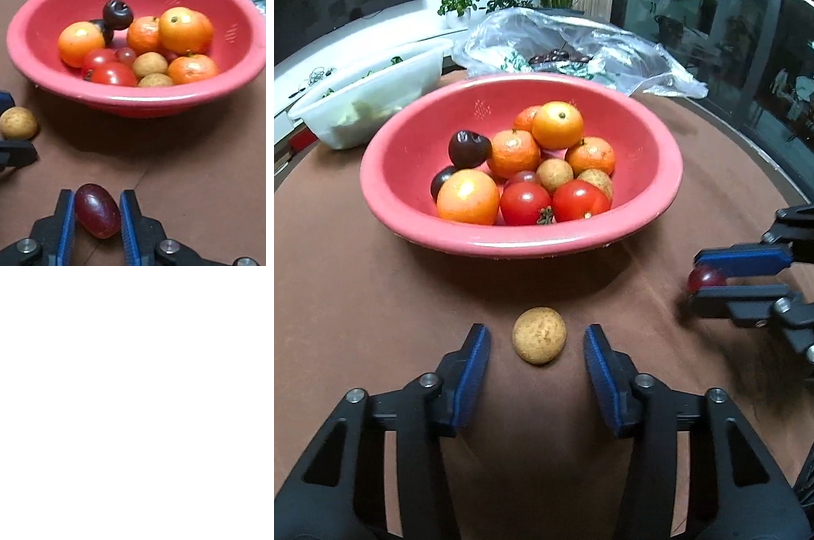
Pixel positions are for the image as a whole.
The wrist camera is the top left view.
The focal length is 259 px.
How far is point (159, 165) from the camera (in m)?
0.156
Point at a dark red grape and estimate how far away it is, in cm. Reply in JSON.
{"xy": [97, 211], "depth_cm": 11.1}
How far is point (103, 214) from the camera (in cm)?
11.1
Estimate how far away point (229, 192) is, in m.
0.138
